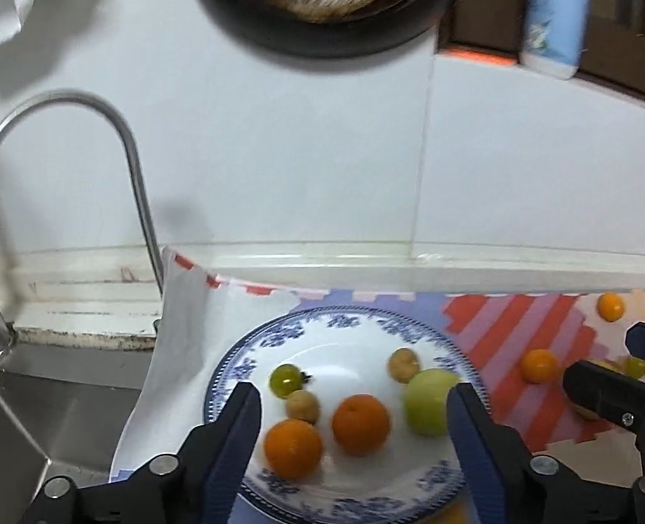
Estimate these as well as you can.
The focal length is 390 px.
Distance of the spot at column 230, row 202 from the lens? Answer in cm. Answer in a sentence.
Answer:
The spot at column 230, row 202 sits 36 centimeters from the camera.
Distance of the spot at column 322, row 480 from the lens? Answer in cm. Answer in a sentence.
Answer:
The spot at column 322, row 480 sits 23 centimeters from the camera.
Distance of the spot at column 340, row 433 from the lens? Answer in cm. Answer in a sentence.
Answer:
The spot at column 340, row 433 sits 24 centimeters from the camera.
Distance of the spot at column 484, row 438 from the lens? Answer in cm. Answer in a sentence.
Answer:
The spot at column 484, row 438 sits 8 centimeters from the camera.
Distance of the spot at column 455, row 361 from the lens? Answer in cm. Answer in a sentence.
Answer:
The spot at column 455, row 361 sits 31 centimeters from the camera.
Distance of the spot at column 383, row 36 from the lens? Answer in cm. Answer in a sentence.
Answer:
The spot at column 383, row 36 sits 26 centimeters from the camera.
